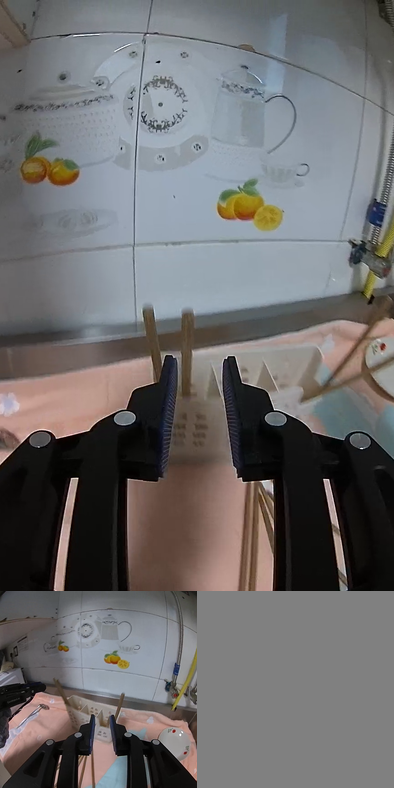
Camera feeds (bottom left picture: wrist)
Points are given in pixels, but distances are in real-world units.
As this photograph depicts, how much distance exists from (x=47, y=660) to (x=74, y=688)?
22.4 centimetres

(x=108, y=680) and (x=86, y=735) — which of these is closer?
(x=86, y=735)

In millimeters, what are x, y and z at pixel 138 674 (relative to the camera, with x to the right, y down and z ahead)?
(157, -59, 339)

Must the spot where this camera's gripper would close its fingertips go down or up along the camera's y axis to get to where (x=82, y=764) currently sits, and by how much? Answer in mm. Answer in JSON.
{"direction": "down", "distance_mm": 216}

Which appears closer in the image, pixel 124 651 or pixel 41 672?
pixel 124 651

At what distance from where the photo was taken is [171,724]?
1.040 ft

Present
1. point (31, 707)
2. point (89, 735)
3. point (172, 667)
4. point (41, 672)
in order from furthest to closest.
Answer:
point (41, 672) > point (31, 707) > point (172, 667) > point (89, 735)

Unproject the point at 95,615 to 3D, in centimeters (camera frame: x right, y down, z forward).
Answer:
(-1.4, -28.2, 27.1)

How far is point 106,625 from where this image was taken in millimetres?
282

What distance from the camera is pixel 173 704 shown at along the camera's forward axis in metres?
0.327

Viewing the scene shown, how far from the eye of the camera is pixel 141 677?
337mm

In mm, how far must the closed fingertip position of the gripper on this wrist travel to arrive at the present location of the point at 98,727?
172

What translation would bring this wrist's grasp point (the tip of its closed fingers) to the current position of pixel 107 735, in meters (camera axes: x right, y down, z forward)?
(0.024, 0.113, 0.162)

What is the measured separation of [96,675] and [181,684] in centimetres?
37.9

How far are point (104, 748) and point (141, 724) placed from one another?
211 millimetres

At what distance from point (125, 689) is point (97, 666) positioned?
0.150m

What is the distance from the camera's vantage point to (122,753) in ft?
0.204

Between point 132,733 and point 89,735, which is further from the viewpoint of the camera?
point 132,733

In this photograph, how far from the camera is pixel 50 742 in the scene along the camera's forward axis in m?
0.062

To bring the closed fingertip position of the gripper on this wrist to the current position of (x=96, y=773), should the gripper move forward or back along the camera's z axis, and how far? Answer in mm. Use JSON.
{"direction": "forward", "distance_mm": 86}

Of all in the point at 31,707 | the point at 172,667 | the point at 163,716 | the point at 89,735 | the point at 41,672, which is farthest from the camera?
the point at 41,672

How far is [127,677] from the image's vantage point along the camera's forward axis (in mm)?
359

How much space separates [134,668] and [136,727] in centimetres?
26.6

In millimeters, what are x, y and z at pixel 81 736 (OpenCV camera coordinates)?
(-16, 41, 74)

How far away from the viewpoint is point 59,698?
49.7 cm

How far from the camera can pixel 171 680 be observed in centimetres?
29.4

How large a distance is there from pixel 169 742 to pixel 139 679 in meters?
0.316
